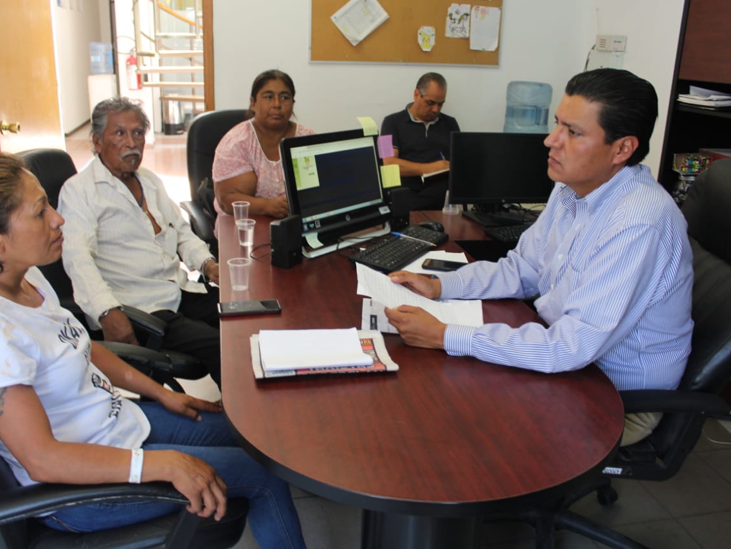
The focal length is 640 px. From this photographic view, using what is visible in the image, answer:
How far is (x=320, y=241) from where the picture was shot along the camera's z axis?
2218 millimetres

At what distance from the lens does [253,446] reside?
3.71 feet

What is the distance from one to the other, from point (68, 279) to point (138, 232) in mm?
270

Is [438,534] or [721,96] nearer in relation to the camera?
[438,534]

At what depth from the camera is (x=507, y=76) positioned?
431 cm

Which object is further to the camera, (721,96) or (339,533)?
(721,96)

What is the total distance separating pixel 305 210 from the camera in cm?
216

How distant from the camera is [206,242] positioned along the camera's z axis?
2.98 m

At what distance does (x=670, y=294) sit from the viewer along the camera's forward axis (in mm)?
1553

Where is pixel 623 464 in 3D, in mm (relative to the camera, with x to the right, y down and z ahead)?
(643, 473, 1610)

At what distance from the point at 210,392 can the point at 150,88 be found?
6.47 meters

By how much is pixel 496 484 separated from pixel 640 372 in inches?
29.2

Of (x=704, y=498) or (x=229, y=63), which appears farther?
(x=229, y=63)

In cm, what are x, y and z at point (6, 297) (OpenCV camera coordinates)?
(-72, 4, 128)

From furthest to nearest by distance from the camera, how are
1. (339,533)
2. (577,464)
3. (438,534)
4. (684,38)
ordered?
1. (684,38)
2. (339,533)
3. (438,534)
4. (577,464)

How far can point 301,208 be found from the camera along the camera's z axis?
2149mm

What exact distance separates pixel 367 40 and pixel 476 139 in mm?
1537

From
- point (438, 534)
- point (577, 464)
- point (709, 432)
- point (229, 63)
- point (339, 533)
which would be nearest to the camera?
point (577, 464)

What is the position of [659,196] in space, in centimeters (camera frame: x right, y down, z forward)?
(70, -19, 155)

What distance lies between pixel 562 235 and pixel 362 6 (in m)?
2.63

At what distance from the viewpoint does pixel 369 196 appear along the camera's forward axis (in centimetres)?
241

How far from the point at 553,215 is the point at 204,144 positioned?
1967 millimetres

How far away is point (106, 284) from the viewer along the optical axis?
6.63 feet
